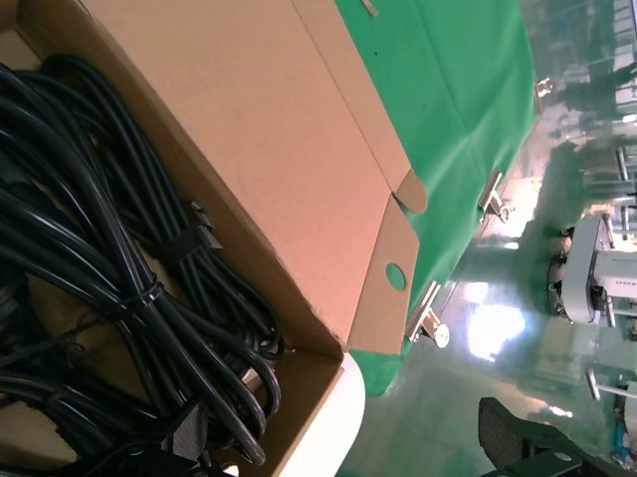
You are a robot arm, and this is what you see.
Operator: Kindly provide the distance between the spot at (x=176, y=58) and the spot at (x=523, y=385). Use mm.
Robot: 3292mm
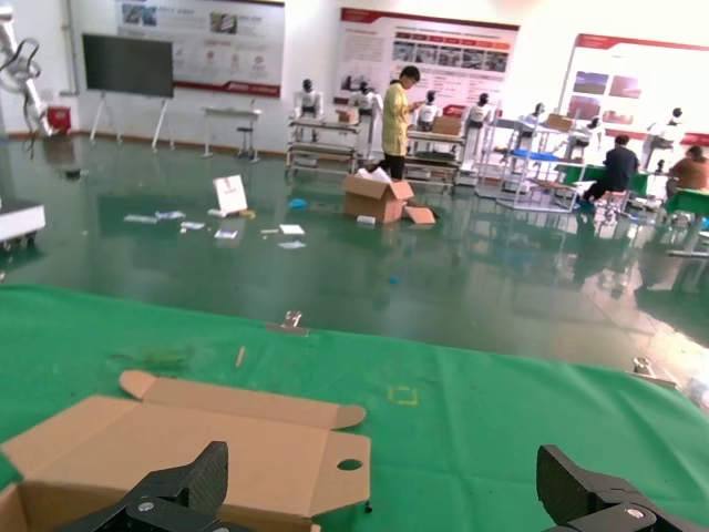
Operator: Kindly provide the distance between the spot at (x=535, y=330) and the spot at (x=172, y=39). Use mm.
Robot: 6279mm
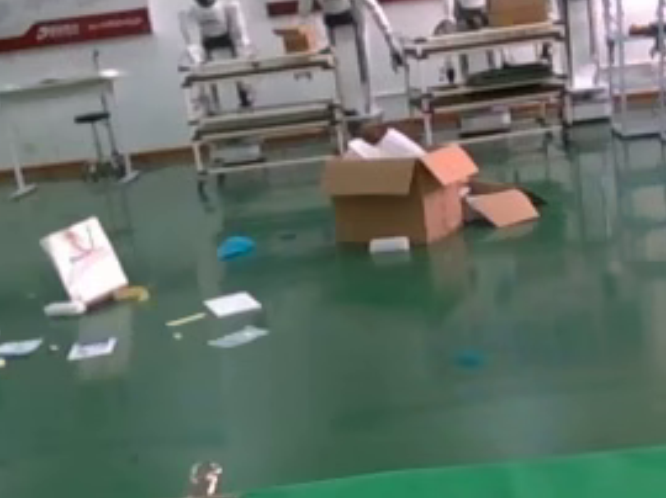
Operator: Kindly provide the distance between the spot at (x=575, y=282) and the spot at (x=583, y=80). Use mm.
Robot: 3189mm
